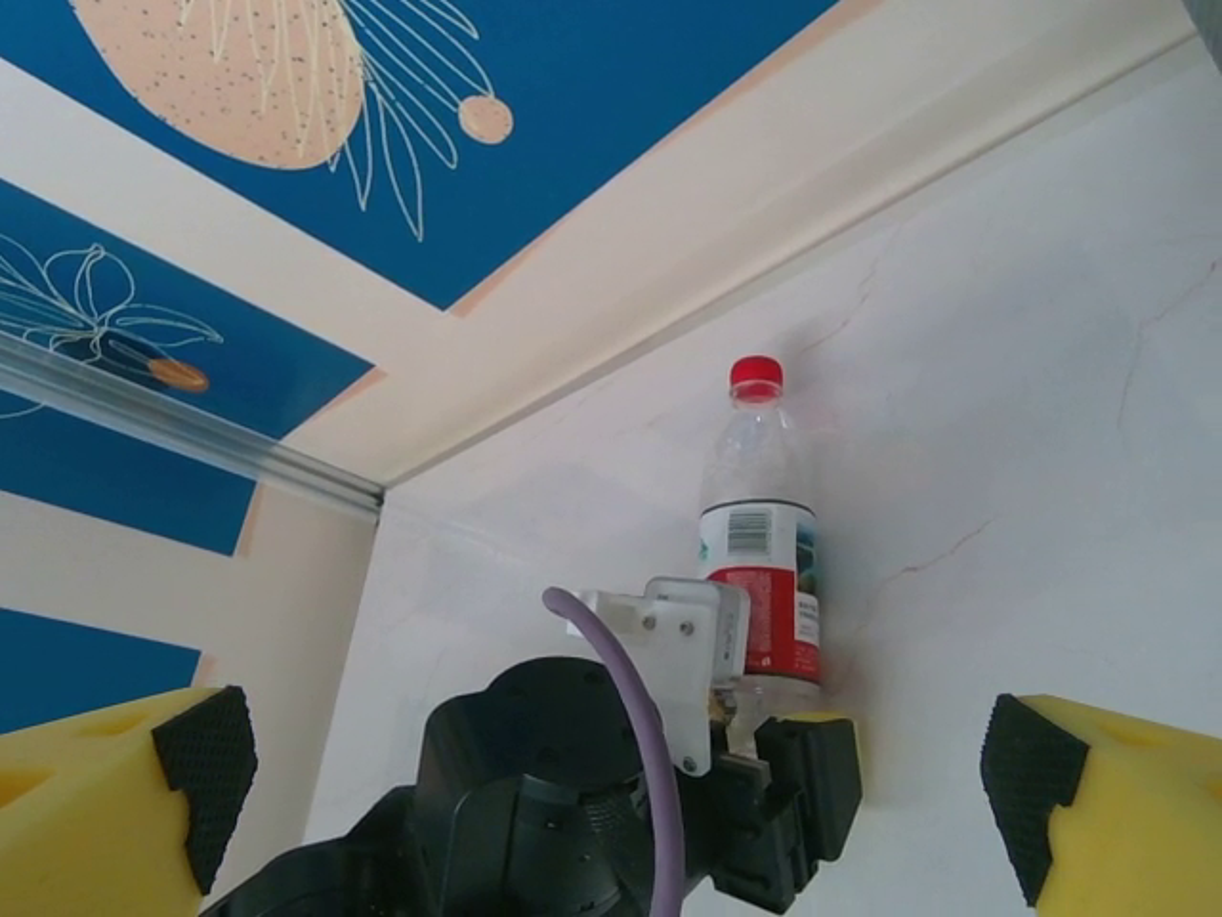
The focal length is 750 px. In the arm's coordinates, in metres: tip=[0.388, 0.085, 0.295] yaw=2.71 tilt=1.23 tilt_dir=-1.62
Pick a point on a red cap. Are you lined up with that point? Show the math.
Red cap: pixel (753, 367)
Spot straight below the gripper: (1210, 882)
Gap right in the image ~ -0.128 m
Gap up in the image ~ 0.283 m
Image right, in the arm's axes = (cos(yaw), sin(yaw)) = (cos(2.71), sin(2.71)) = (-0.908, 0.418)
Image up, in the arm's axes = (-sin(yaw), cos(yaw)) = (-0.418, -0.908)
Move = gap right * image right + gap up * image up = -0.128 * (-0.908, 0.418) + 0.283 * (-0.418, -0.908) = (-0.002, -0.310) m
New position = tip + move = (0.388, 0.085) + (-0.002, -0.310) = (0.386, -0.225) m
Distance to move = sqrt((-0.002)**2 + (-0.310)**2) = 0.310 m
Lined up (within 0.02 m)? 0.310 >= 0.02, so no
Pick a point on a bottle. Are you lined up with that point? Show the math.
Bottle: pixel (757, 520)
Spot straight below the gripper: (1210, 882)
Gap right in the image ~ -0.133 m
Gap up in the image ~ 0.173 m
Image right, in the arm's axes = (cos(yaw), sin(yaw)) = (cos(2.71), sin(2.71)) = (-0.908, 0.418)
Image up, in the arm's axes = (-sin(yaw), cos(yaw)) = (-0.418, -0.908)
Move = gap right * image right + gap up * image up = -0.133 * (-0.908, 0.418) + 0.173 * (-0.418, -0.908) = (0.048, -0.213) m
New position = tip + move = (0.388, 0.085) + (0.048, -0.213) = (0.436, -0.128) m
Distance to move = sqrt(0.048**2 + (-0.213)**2) = 0.218 m
Lined up (within 0.02 m)? 0.218 >= 0.02, so no
